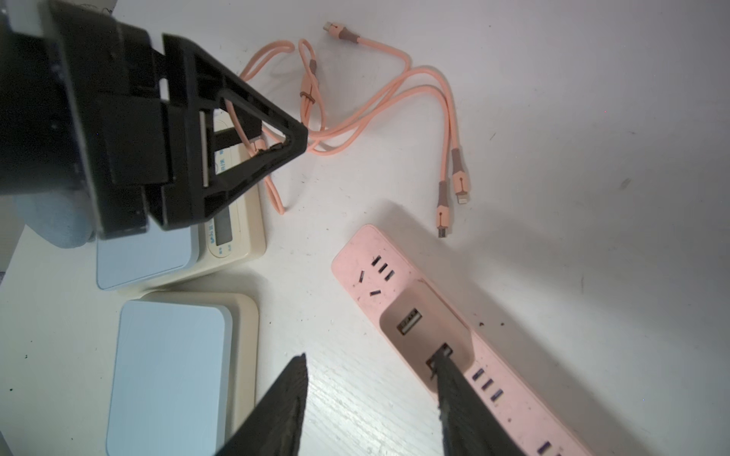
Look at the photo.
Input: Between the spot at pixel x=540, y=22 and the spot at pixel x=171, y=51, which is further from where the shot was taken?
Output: The spot at pixel x=540, y=22.
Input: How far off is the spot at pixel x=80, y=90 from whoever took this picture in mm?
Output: Around 84 mm.
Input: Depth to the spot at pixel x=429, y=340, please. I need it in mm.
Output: Around 153 mm.
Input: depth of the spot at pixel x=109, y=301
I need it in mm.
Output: Around 292 mm.
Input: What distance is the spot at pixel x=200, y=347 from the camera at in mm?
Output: Around 200 mm.
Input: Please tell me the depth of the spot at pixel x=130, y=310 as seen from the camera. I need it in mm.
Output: Around 229 mm.
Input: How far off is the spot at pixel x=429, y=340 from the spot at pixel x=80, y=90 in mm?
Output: Around 182 mm.
